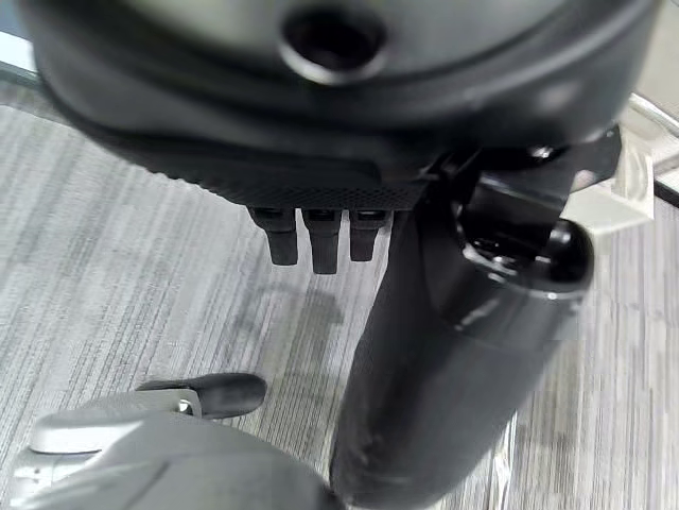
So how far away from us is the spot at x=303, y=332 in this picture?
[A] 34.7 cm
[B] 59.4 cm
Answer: B
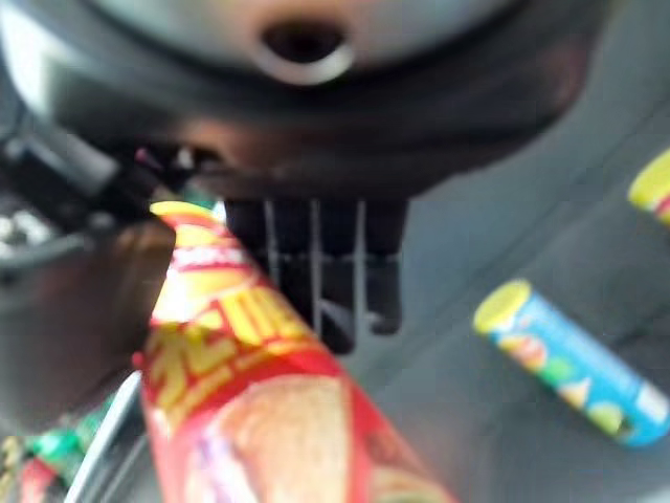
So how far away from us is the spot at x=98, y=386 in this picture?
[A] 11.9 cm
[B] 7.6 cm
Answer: B
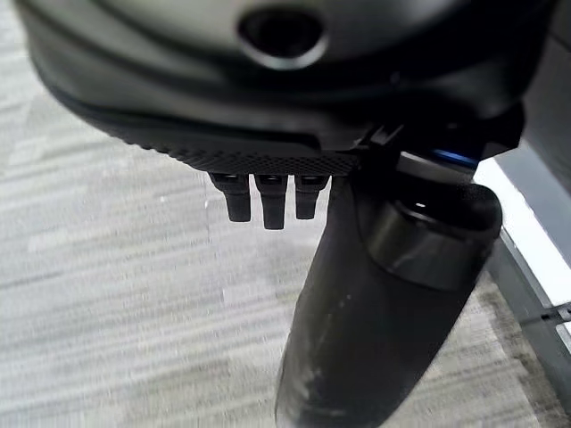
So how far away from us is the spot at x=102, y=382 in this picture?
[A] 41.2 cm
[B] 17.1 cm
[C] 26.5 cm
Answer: A
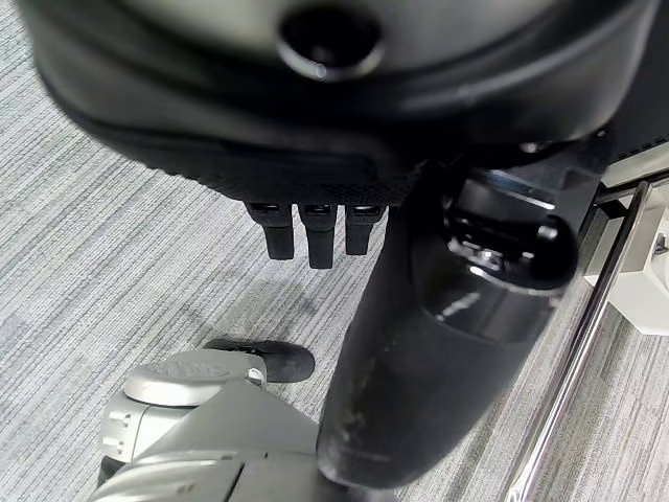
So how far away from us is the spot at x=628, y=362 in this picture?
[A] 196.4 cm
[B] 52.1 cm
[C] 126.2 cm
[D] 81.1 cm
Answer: D
